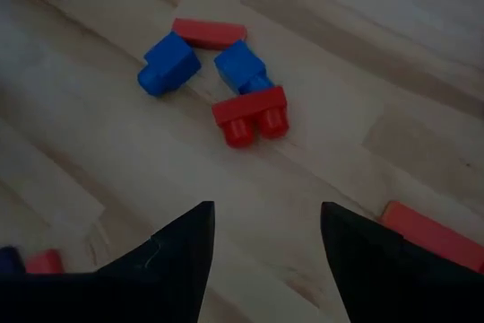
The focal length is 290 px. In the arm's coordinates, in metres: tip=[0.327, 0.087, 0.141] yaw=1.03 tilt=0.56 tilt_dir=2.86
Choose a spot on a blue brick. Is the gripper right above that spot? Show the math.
Blue brick: pixel (242, 65)
Spot straight below the gripper: (283, 214)
Offset right in the image ≈ -0.032 m
Offset up in the image ≈ 0.130 m
Image right, in the arm's axes = (cos(yaw), sin(yaw)) = (cos(1.03), sin(1.03)) = (0.515, 0.857)
Image up, in the arm's axes = (-sin(yaw), cos(yaw)) = (-0.857, 0.515)
Move = offset right × image right + offset up × image up = -0.032 × (0.515, 0.857) + 0.130 × (-0.857, 0.515) = (-0.128, 0.040) m
New position = tip + move = (0.327, 0.087) + (-0.128, 0.040) = (0.199, 0.127) m
Distance to move = √((-0.128)² + 0.040²) = 0.134 m
Lined up (within 0.02 m)? 0.134 ≥ 0.02, so no
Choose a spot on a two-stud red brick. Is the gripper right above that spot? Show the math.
Two-stud red brick: pixel (251, 115)
Spot straight below the gripper: (283, 214)
Offset right in the image ≈ -0.024 m
Offset up in the image ≈ 0.084 m
Image right, in the arm's axes = (cos(yaw), sin(yaw)) = (cos(1.03), sin(1.03)) = (0.515, 0.857)
Image up, in the arm's axes = (-sin(yaw), cos(yaw)) = (-0.857, 0.515)
Move = offset right × image right + offset up × image up = -0.024 × (0.515, 0.857) + 0.084 × (-0.857, 0.515) = (-0.084, 0.023) m
New position = tip + move = (0.327, 0.087) + (-0.084, 0.023) = (0.243, 0.110) m
Distance to move = √((-0.084)² + 0.023²) = 0.087 m
Lined up (within 0.02 m)? 0.087 ≥ 0.02, so no
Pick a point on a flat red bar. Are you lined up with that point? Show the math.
Flat red bar: pixel (209, 33)
Spot straight below the gripper: (283, 214)
Offset right in the image ≈ -0.068 m
Offset up in the image ≈ 0.178 m
Image right, in the arm's axes = (cos(yaw), sin(yaw)) = (cos(1.03), sin(1.03)) = (0.515, 0.857)
Image up, in the arm's axes = (-sin(yaw), cos(yaw)) = (-0.857, 0.515)
Move = offset right × image right + offset up × image up = -0.068 × (0.515, 0.857) + 0.178 × (-0.857, 0.515) = (-0.188, 0.033) m
New position = tip + move = (0.327, 0.087) + (-0.188, 0.033) = (0.139, 0.120) m
Distance to move = √((-0.188)² + 0.033²) = 0.191 m
Lined up (within 0.02 m)? 0.191 ≥ 0.02, so no
